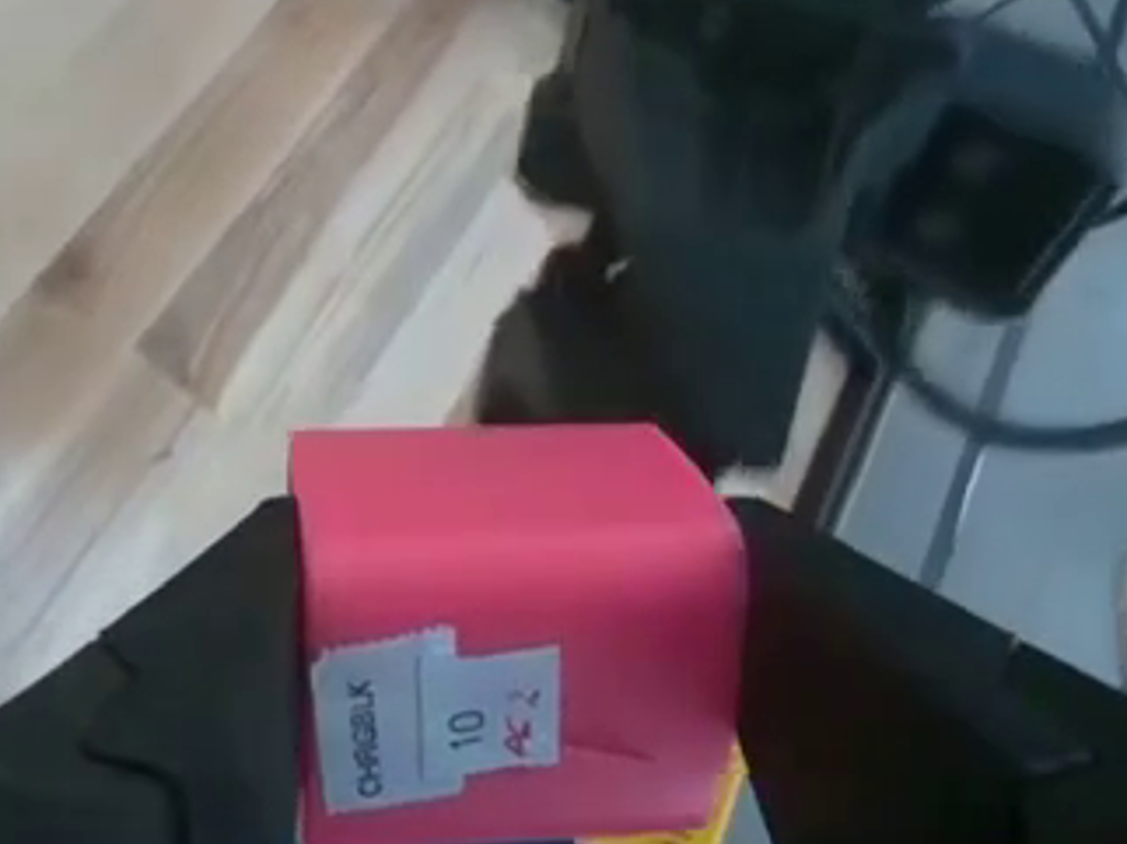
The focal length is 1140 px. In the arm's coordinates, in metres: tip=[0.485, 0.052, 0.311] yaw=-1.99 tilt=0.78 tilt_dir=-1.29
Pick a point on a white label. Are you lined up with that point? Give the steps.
White label: at (439, 730)
Where the gripper would land if it went straight down: (520, 544)
Error right in the image: about -0.013 m
Error up in the image: about -0.015 m
Image right, in the arm's axes = (cos(yaw), sin(yaw)) = (cos(-1.99), sin(-1.99)) = (-0.407, -0.913)
Image up, in the arm's axes = (-sin(yaw), cos(yaw)) = (0.913, -0.407)
Move = error right * image right + error up * image up = -0.013 * (-0.407, -0.913) + (-0.015) * (0.913, -0.407) = (-0.008, 0.018) m
Goal = tip + move = (0.485, 0.052) + (-0.008, 0.018) = (0.477, 0.070) m
Distance to move = sqrt((-0.008)^2 + 0.018^2) = 0.01970 m
Lined up (within 0.02 m)? 0.01970 < 0.02, so yes
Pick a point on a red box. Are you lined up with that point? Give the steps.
Red box: at (512, 600)
Where the gripper would land if it went straight down: (520, 544)
Error right in the image: about -0.010 m
Error up in the image: about -0.004 m
Image right, in the arm's axes = (cos(yaw), sin(yaw)) = (cos(-1.99), sin(-1.99)) = (-0.407, -0.913)
Image up, in the arm's axes = (-sin(yaw), cos(yaw)) = (0.913, -0.407)
Move = error right * image right + error up * image up = -0.010 * (-0.407, -0.913) + (-0.004) * (0.913, -0.407) = (0.000, 0.011) m
Goal = tip + move = (0.485, 0.052) + (0.000, 0.011) = (0.485, 0.063) m
Distance to move = sqrt(0.000^2 + 0.011^2) = 0.011 m
Lined up (within 0.02 m)? 0.011 < 0.02, so yes
